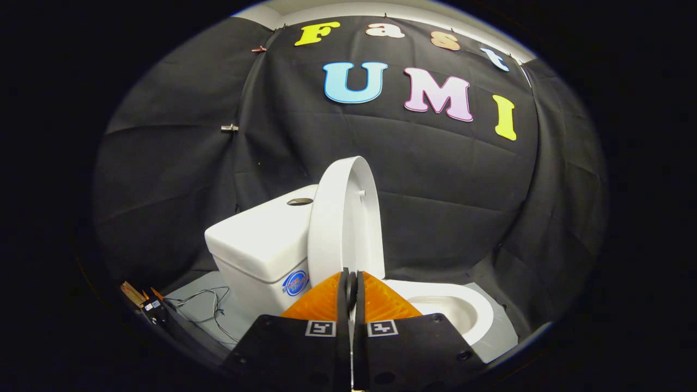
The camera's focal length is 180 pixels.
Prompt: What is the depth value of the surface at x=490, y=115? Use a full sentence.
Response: In this image, the depth of the surface at x=490, y=115 is roughly 59.5 cm.

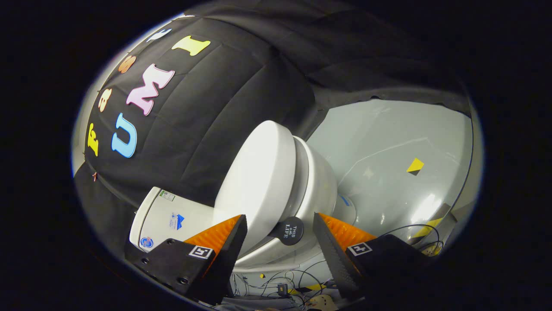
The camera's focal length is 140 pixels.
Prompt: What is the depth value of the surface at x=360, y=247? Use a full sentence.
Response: In this image, the depth of the surface at x=360, y=247 is roughly 6.2 cm.

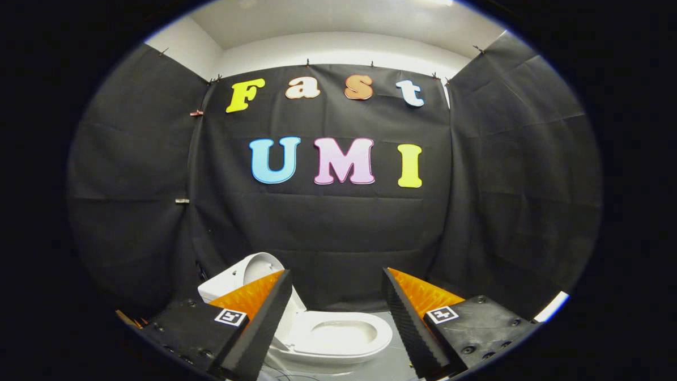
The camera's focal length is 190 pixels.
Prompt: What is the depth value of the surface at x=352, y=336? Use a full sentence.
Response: In this image, the depth of the surface at x=352, y=336 is roughly 48.7 cm.

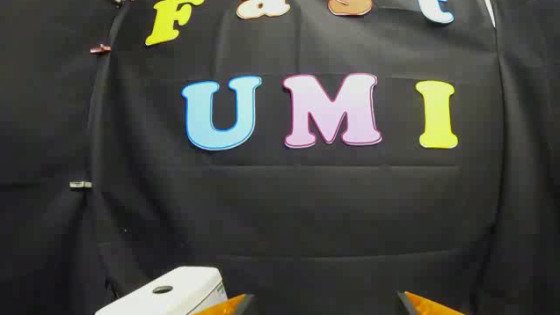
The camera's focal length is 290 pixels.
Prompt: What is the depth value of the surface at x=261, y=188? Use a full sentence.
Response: In this image, the depth of the surface at x=261, y=188 is roughly 100.7 cm.

